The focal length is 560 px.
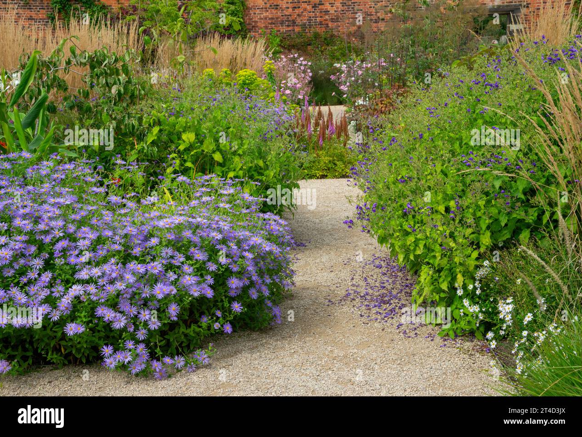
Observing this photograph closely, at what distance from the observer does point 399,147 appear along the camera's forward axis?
4.65 metres

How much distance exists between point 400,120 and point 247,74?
350cm

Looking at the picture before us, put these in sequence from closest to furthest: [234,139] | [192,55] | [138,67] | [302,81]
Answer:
[234,139] → [138,67] → [192,55] → [302,81]

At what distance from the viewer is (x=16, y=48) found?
689 centimetres

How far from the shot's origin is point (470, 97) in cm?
436

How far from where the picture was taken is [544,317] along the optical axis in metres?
3.18

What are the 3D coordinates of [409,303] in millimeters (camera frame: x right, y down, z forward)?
(869, 626, 4116)

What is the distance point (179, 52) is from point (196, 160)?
337 cm

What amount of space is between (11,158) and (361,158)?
3168 millimetres

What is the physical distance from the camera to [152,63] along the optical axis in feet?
28.4

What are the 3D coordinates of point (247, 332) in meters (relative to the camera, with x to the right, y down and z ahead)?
(-0.28, 0.75, 3.69)

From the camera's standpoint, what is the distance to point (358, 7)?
64.8 feet

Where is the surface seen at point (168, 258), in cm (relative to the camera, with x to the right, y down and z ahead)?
(-72, 23, 328)

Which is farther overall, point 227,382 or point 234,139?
point 234,139

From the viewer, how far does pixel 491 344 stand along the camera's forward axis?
3.25 m

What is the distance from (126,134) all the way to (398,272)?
307cm

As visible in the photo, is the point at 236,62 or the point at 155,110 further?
the point at 236,62

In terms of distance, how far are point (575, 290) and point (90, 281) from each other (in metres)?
2.68

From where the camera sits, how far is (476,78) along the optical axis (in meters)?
4.57

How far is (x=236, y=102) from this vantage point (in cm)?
619

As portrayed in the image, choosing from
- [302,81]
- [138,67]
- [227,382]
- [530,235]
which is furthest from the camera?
[302,81]

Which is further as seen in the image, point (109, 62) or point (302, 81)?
point (302, 81)

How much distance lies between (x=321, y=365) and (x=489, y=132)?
6.35 feet
